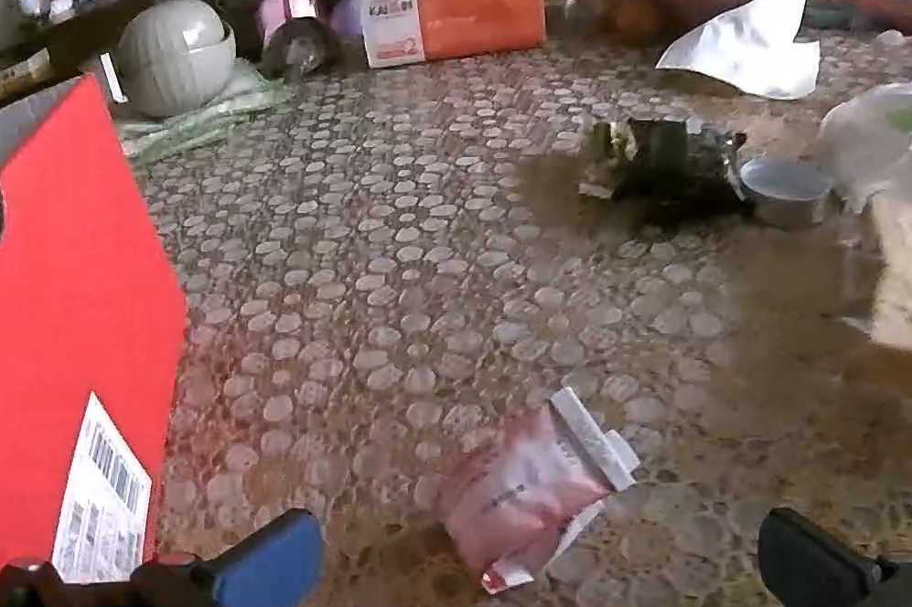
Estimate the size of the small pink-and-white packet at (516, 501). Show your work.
Actual size ≈ 4.6 cm
Edge pixels: (458, 557), (598, 425)
Size in the image = √((598 − 458)² + (557 − 425)²) = 192 px
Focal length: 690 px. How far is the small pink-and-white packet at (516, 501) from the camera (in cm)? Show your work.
Distance = focal length × actual size / size in the image = 690 × 4.6 / 192 = 16.5 cm
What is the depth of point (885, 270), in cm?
21.0
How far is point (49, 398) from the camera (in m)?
0.136
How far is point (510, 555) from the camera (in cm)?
16.1
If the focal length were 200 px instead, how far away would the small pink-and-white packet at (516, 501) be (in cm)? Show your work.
Distance = focal length × actual size / size in the image = 200 × 4.6 / 192 = 4.8 cm
